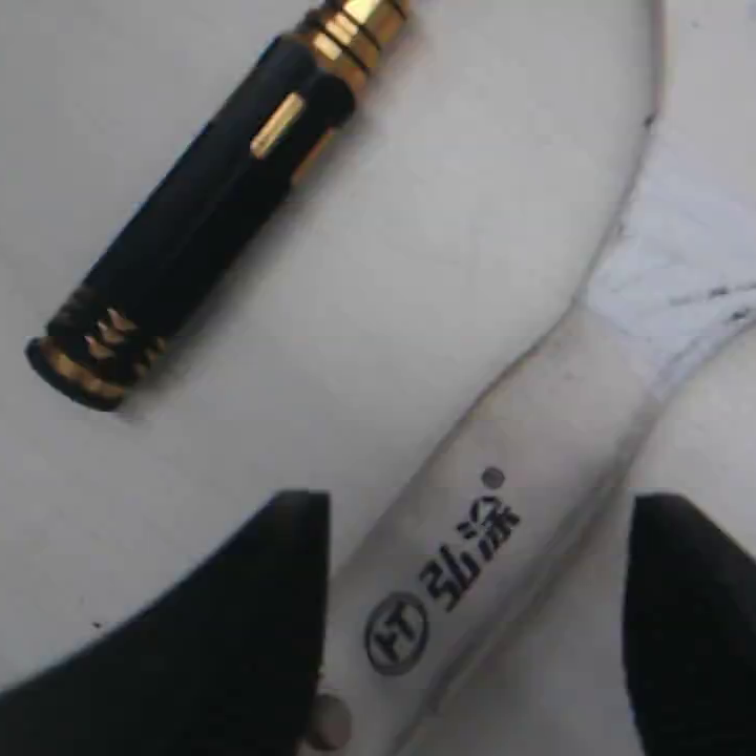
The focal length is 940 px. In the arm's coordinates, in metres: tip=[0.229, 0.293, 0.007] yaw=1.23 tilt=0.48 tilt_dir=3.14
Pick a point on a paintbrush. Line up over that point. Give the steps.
Paintbrush: at (543, 421)
Going straight down, the gripper lands at: (503, 538)
Offset right in the image ≈ 0.005 m
Offset up in the image ≈ 0.018 m
Image right, in the arm's axes = (cos(yaw), sin(yaw)) = (cos(1.23), sin(1.23)) = (0.334, 0.942)
Image up, in the arm's axes = (-sin(yaw), cos(yaw)) = (-0.942, 0.334)
Move = offset right · image right + offset up · image up = 0.005 · (0.334, 0.942) + 0.018 · (-0.942, 0.334) = (-0.015, 0.011) m
New position = tip + move = (0.229, 0.293) + (-0.015, 0.011) = (0.214, 0.304) m
Distance to move = √((-0.015)² + 0.011²) = 0.019 m
Lined up before moving (within 0.02 m)? 0.019 < 0.02, so yes
